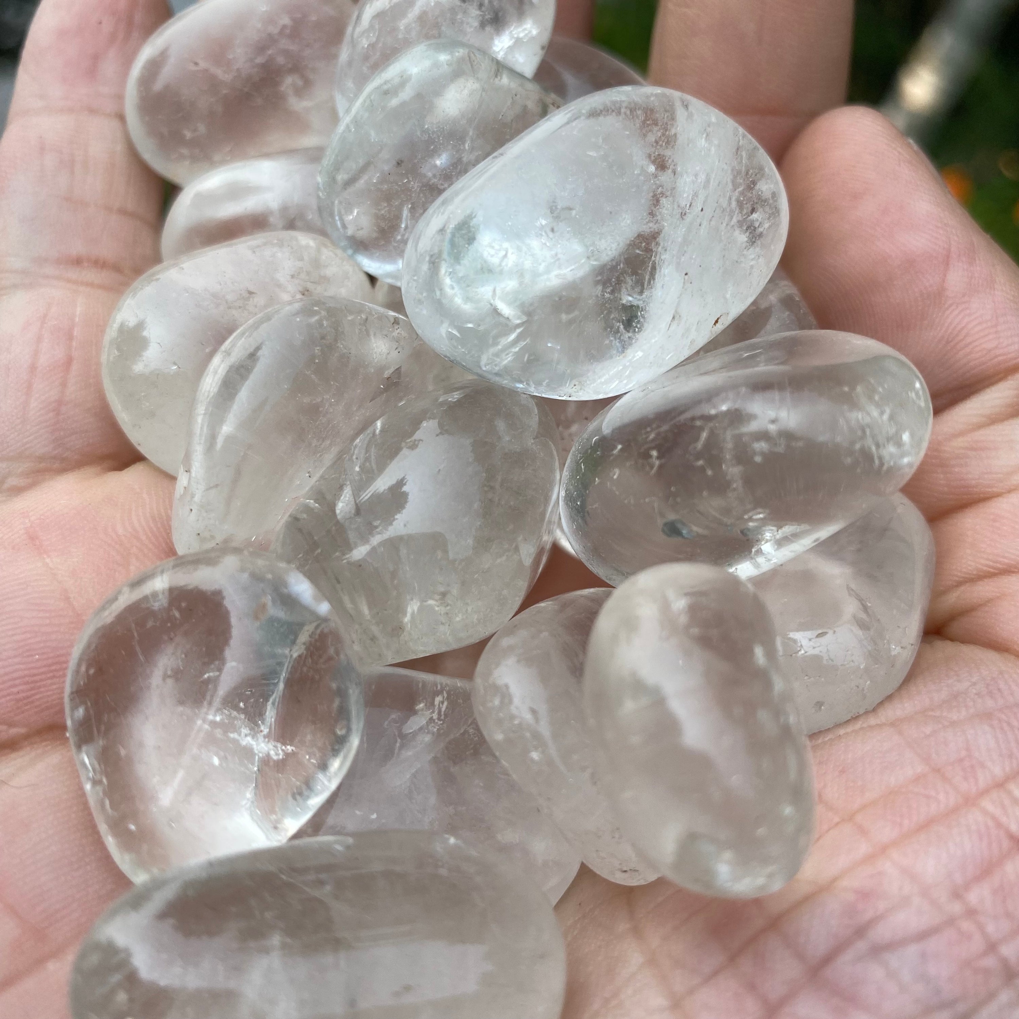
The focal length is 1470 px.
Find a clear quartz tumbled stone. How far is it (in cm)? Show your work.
Location: (598, 245)
Endpoints: (415, 327), (772, 168)
Size in the image = √((772 - 415)² + (327 - 168)²) = 391 px
Physical size ≈ 3.0 cm
Depth = focal length × physical size / size in the image = 1470 × 3.0 / 391 = 11.3 cm
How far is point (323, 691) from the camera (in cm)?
11.0
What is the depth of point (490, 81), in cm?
12.4
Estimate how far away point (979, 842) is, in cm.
10.9
